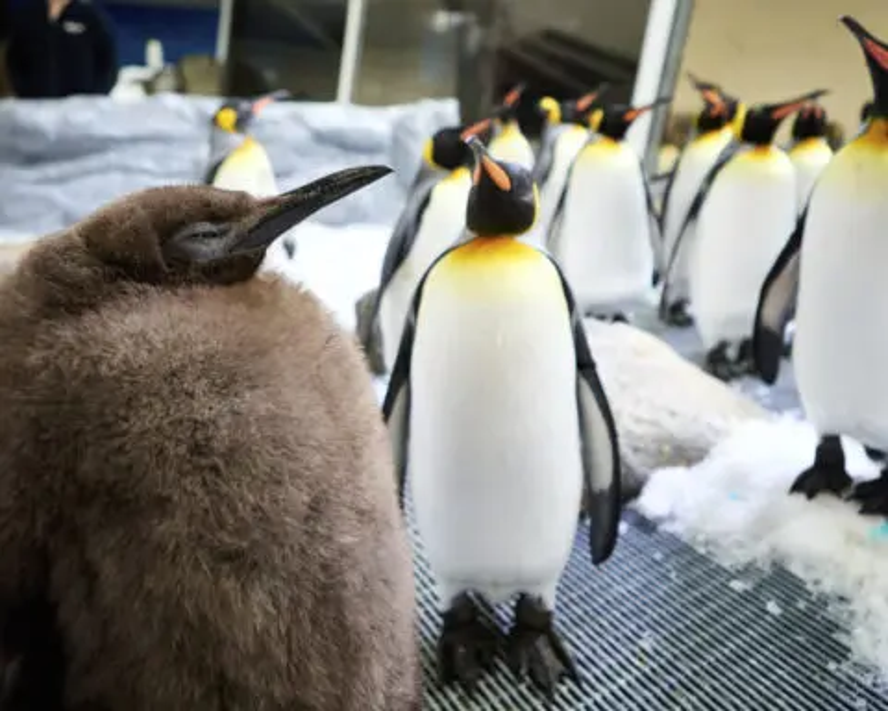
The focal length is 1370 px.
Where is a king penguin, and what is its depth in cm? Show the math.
Pixel: (500, 434)
Edges: (478, 145), (522, 673)
Size in pixels = sqrt((522 - 478)^2 + (673 - 145)^2) = 530 px
Actual size: about 80.0 cm
Depth = focal length * actual size / size in pixels = 1370 * 80.0 / 530 = 206.8 cm
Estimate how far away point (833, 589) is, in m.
2.427
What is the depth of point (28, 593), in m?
1.359
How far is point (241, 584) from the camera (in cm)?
137.6
